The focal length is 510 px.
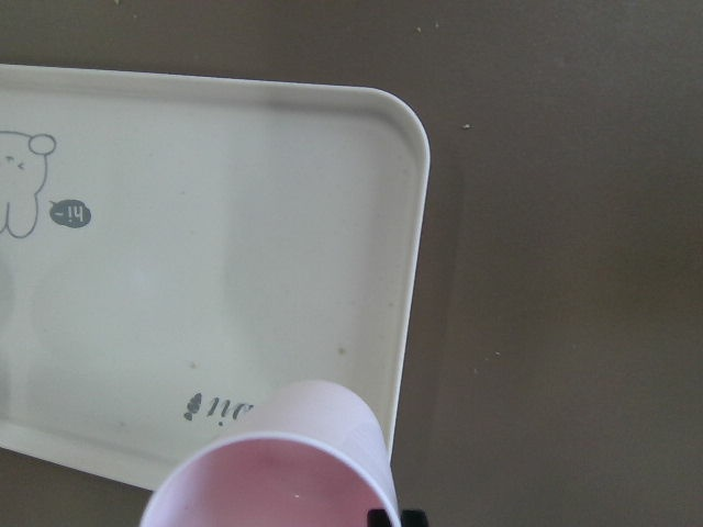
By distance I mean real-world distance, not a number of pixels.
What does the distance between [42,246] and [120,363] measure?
8.5 centimetres

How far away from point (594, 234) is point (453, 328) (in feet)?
0.26

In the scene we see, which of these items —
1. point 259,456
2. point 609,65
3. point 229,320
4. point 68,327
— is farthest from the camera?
point 68,327

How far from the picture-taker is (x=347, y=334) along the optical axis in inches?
10.21

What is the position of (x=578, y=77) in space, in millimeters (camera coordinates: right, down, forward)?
(103, -85, 232)

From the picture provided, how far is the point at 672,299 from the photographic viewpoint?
0.743 feet

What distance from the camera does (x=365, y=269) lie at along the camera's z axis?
256mm

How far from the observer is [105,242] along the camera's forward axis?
289mm

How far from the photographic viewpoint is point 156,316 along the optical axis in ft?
0.93

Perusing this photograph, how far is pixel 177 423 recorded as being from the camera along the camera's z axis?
283 mm

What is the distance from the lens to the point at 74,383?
29.8 cm

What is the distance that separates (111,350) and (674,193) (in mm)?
300

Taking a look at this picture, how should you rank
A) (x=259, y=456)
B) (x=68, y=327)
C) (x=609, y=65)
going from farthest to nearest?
1. (x=68, y=327)
2. (x=609, y=65)
3. (x=259, y=456)

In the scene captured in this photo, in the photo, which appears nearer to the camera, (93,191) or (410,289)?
(410,289)

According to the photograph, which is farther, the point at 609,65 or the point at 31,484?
the point at 31,484

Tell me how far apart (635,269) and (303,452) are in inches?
6.62

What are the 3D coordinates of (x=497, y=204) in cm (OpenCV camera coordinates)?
(6.9, -2.7, 24.2)

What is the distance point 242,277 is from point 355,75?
12.0cm

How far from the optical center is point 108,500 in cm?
29.7

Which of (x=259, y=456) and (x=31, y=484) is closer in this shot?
(x=259, y=456)

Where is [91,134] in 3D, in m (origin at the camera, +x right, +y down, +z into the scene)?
(-0.149, -0.073, 0.289)

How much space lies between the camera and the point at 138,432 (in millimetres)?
289

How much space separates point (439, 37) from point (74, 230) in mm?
228
